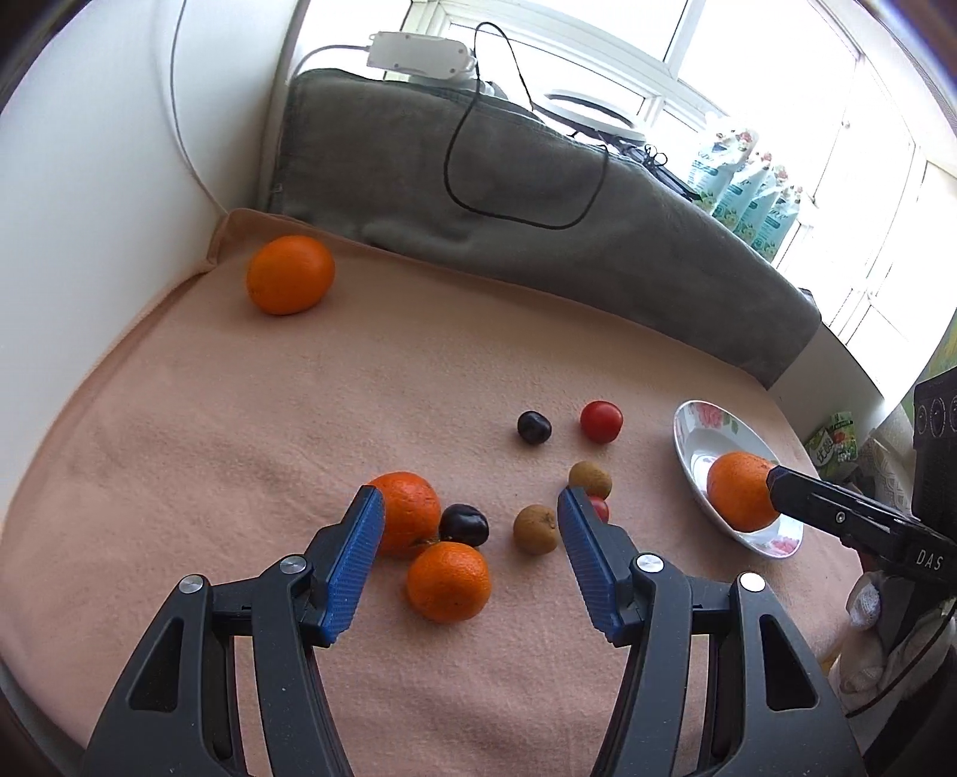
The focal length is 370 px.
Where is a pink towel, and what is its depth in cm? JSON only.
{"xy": [231, 430], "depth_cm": 17.7}
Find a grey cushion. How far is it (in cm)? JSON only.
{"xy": [363, 147], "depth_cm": 29.8}
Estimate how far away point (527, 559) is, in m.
0.181
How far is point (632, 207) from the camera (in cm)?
33.1
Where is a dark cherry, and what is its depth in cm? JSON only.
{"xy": [533, 424], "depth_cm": 24.2}
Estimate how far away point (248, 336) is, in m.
0.235
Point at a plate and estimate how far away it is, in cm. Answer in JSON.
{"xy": [706, 430], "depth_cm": 31.2}
